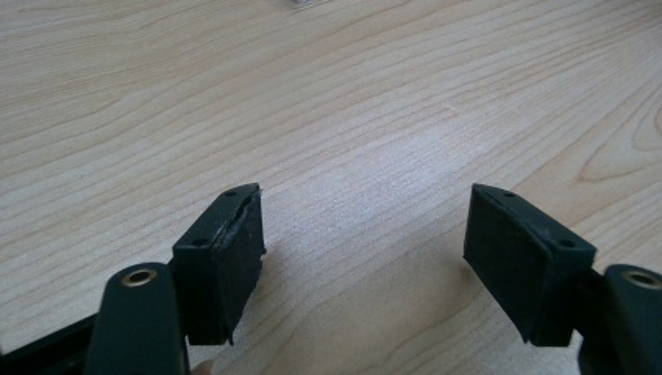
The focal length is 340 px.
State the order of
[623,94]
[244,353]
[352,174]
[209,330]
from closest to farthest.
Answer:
[209,330] → [244,353] → [352,174] → [623,94]

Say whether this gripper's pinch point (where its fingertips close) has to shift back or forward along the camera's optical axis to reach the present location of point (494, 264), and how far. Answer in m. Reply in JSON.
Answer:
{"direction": "back", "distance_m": 0.033}

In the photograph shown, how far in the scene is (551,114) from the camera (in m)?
0.141

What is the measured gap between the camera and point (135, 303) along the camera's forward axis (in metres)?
0.059

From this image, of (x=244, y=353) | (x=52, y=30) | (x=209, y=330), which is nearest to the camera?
(x=209, y=330)

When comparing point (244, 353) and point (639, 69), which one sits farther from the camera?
point (639, 69)

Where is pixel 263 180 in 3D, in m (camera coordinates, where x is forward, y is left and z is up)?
(0.124, 0.025, 0.003)

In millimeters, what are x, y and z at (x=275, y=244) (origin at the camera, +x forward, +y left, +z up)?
(111, 18, -19)

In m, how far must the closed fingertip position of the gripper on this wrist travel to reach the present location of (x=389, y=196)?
0.014

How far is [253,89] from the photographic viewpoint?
149 mm

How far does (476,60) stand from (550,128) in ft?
0.157

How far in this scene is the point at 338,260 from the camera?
108 millimetres

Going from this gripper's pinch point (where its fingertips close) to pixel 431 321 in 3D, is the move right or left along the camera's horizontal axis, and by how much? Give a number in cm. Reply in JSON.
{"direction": "right", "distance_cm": 2.0}

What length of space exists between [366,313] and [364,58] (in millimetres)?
116

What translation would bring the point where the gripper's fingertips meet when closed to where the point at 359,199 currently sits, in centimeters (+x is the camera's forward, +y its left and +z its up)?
(0.7, -0.1, 0.3)

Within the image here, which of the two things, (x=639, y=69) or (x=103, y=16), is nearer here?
(x=639, y=69)

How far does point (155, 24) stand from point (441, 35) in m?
0.148

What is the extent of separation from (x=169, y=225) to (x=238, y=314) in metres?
0.054

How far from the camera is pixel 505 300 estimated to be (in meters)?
0.077

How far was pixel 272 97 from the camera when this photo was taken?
14.7 cm

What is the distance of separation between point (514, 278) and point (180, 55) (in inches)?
6.53

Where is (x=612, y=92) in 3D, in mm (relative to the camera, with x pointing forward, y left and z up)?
(148, -124, 42)

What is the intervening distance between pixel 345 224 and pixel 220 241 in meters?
0.053

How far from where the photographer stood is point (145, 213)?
0.117 metres

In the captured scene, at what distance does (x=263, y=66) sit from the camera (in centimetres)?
15.8

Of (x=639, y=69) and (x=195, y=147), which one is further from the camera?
(x=639, y=69)

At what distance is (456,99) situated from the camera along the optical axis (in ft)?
0.480
